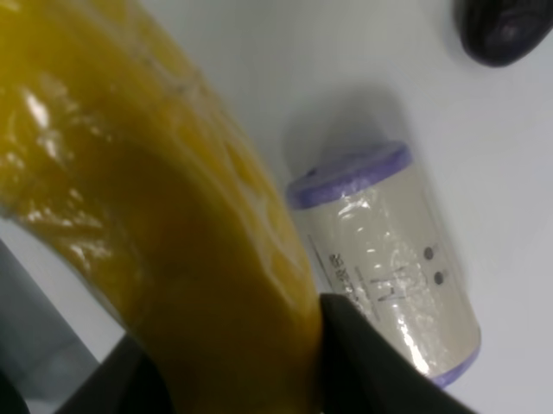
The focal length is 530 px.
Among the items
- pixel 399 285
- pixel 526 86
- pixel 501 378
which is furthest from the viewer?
pixel 501 378

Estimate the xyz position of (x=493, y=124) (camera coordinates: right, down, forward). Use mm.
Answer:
(111, -49, 281)

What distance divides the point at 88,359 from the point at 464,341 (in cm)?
38.3

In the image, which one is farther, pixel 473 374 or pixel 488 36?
pixel 473 374

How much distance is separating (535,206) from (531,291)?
1.93 inches

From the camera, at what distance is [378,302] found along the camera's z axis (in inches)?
9.68

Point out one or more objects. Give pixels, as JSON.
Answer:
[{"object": "banana", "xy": [155, 216]}]

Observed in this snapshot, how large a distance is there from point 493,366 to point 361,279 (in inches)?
4.89

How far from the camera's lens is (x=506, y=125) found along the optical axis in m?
0.28

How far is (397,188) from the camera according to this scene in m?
0.24

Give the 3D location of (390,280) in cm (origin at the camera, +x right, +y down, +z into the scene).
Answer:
(4.9, 2.9, 24.3)

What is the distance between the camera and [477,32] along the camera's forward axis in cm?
24.9

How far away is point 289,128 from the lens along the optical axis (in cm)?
28.9

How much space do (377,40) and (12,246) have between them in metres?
0.24

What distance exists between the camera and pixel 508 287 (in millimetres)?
301

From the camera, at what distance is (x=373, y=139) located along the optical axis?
28.8 cm

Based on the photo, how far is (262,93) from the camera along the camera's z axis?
11.27 inches

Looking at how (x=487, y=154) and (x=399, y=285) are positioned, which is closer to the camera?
(x=399, y=285)
